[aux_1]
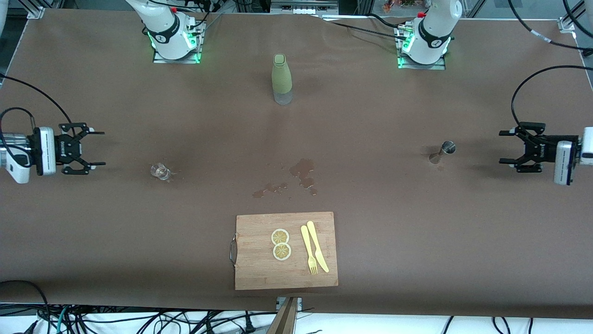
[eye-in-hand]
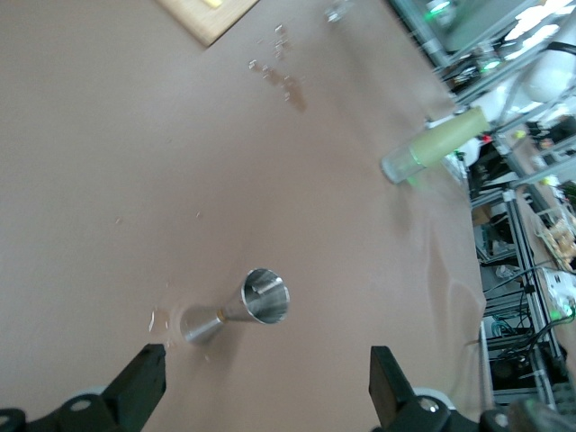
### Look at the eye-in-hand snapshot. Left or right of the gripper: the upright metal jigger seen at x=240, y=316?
Left.

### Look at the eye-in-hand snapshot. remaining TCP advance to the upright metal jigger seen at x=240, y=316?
Around 5.1 inches to go.

